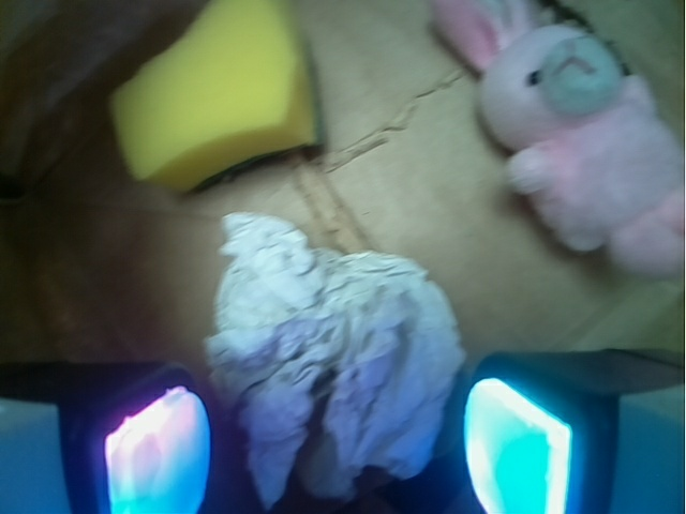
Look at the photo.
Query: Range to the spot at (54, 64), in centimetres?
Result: 10.5 centimetres
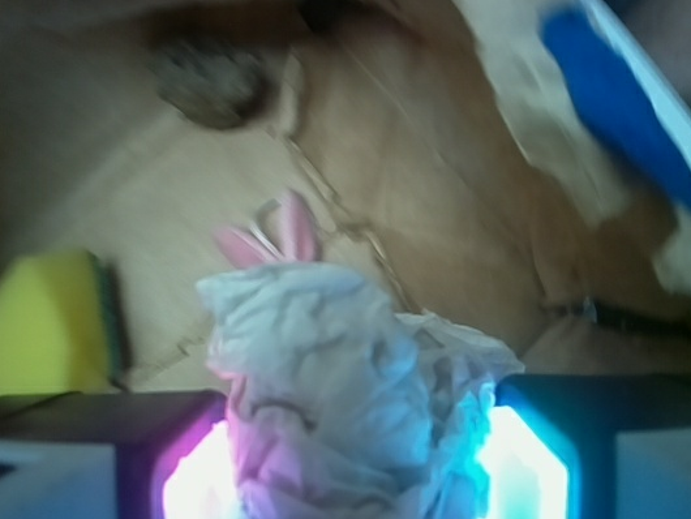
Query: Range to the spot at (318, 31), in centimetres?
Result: 17.2 centimetres
